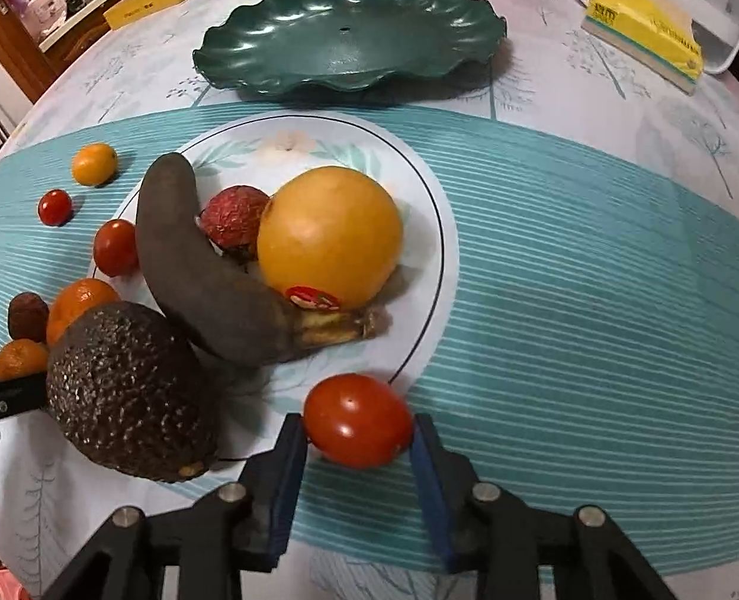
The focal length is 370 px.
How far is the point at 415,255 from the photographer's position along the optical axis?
0.15m

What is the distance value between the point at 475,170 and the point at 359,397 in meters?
0.13

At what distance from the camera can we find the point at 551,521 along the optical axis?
6.2 cm

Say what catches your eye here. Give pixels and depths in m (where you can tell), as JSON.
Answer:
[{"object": "avocado", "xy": [131, 389], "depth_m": 0.087}, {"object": "yellow packet", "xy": [646, 34]}, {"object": "lychee", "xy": [234, 215], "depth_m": 0.139}, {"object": "empty dark green scalloped plate", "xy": [349, 34], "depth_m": 0.231}, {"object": "red tomato", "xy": [357, 421], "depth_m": 0.102}, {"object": "dark banana", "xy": [190, 265], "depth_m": 0.125}]

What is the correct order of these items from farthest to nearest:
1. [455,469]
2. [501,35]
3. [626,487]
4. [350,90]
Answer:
[501,35] → [350,90] → [626,487] → [455,469]

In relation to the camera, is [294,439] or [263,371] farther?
[263,371]

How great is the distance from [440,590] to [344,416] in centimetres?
8.1

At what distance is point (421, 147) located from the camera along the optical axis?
7.10 inches

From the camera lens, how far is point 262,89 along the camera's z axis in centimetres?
18.0

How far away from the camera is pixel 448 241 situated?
0.513ft

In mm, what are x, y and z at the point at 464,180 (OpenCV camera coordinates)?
(47, -60, 170)

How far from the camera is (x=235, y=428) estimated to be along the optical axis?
5.12 inches

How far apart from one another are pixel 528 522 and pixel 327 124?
0.21 meters

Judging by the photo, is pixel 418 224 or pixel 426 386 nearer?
pixel 426 386

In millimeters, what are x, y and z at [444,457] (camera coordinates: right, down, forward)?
(20, 41, 88)

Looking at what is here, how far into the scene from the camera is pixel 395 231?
0.399 ft

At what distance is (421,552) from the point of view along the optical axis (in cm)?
10.8

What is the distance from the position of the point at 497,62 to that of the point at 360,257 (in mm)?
219
